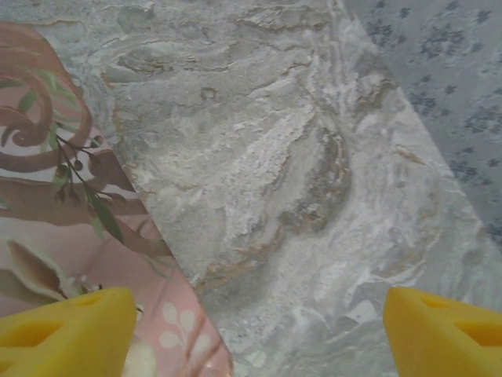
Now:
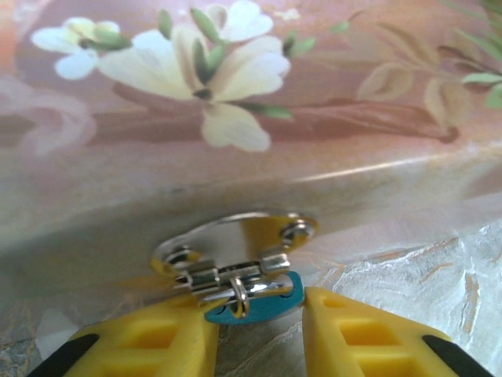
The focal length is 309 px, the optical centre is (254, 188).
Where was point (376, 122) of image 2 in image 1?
out of view
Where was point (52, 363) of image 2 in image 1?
on the gripper
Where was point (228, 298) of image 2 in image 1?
out of view
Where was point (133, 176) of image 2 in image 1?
out of view
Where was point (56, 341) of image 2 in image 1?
out of view
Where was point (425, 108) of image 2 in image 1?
out of view
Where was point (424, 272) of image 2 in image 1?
out of view
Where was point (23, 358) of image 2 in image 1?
out of view
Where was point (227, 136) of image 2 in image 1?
out of view
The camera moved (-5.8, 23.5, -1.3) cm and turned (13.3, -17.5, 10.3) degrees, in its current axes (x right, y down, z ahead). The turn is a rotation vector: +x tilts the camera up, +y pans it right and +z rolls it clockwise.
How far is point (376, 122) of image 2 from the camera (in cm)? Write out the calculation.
Match in image 1: out of view, so can't triangulate
Depth by eye ≈ 4.2 cm
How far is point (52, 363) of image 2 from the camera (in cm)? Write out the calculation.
Match in image 1: it moves with the camera, so can't triangulate
Depth by eye ≈ 5.5 cm
